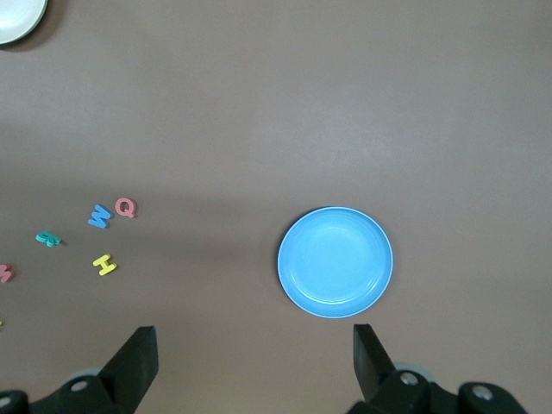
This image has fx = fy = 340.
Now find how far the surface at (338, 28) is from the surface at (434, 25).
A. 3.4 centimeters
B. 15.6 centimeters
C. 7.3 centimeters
B. 15.6 centimeters
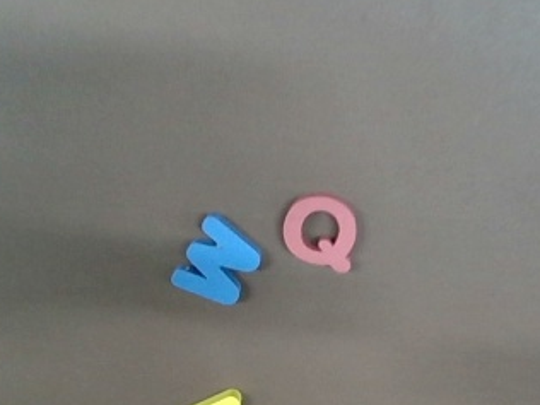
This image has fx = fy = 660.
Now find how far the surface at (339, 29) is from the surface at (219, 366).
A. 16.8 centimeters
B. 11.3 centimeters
A. 16.8 centimeters
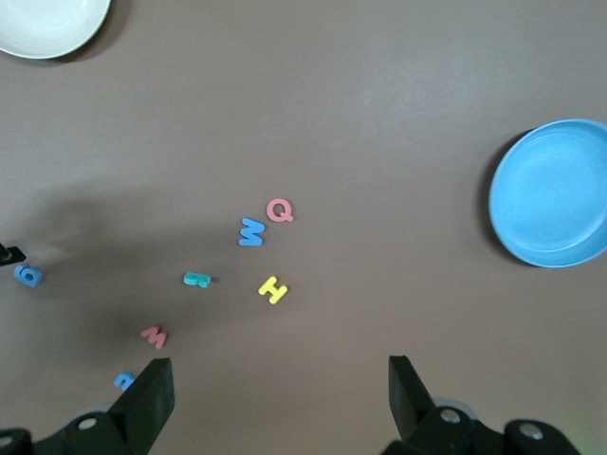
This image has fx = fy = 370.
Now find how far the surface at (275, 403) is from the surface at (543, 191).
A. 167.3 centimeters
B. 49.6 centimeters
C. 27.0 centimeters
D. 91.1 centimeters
B. 49.6 centimeters
